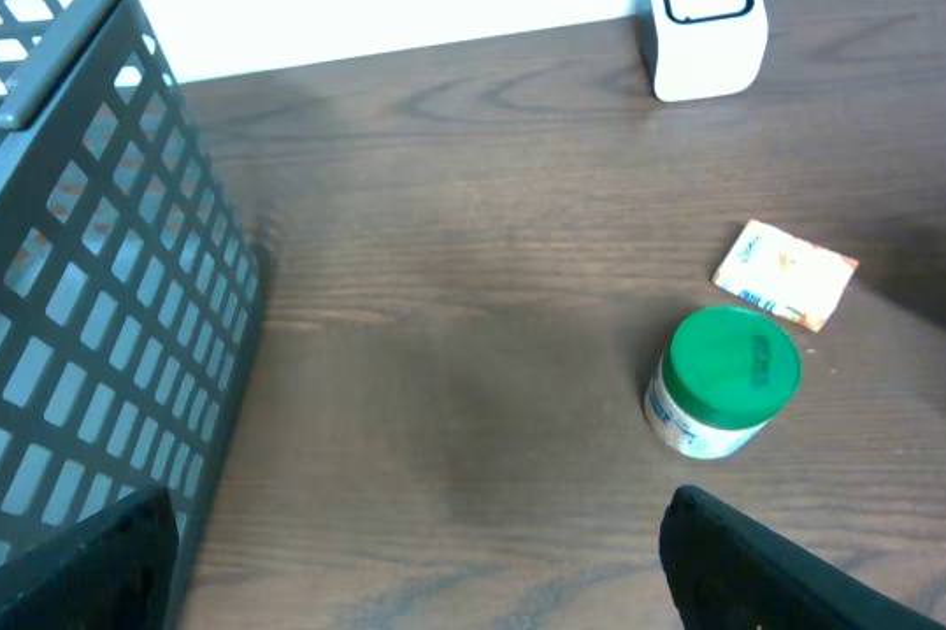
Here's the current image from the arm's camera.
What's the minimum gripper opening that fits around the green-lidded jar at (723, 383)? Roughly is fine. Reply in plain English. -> The physical width of the green-lidded jar at (723, 383) comes out to 6 centimetres.
